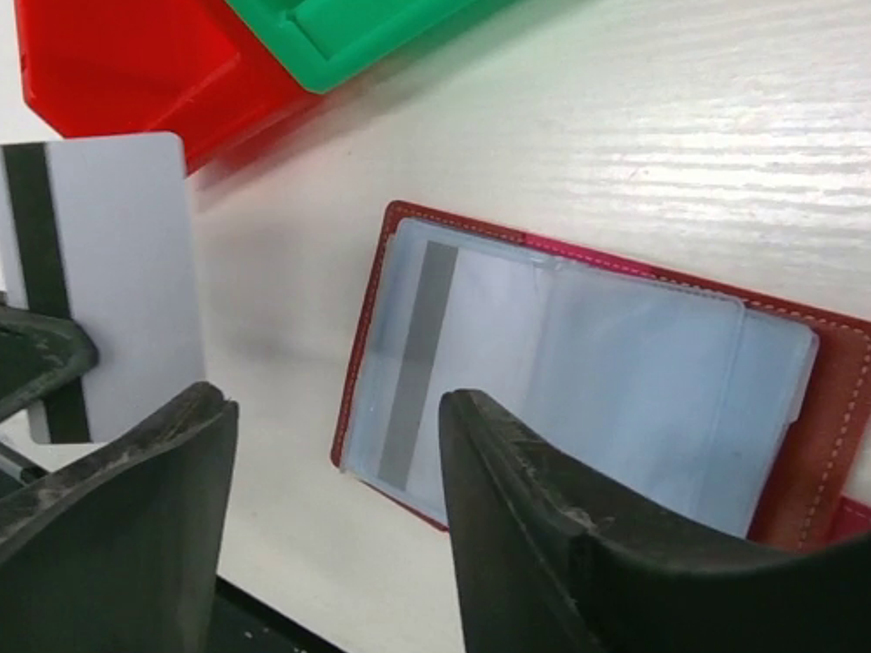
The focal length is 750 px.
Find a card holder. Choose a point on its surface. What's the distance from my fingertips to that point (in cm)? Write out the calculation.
Where the fingertips would meet: at (333, 406), depth ≈ 14.9 cm
Card holder: at (533, 298), depth ≈ 22.7 cm
Ahead = object depth - fingertip depth = 22.7 - 14.9 = 7.8 cm
Right of the fingertips ≈ 5.9 cm
Down from the fingertips ≈ -2.3 cm
Total distance = √(ahead² + right² + down²) = √(7.8² + 5.9² + (-2.3)²) = 10.0 cm
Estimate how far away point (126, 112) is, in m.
0.339
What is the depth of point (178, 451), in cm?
10.4
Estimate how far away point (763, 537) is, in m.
0.186
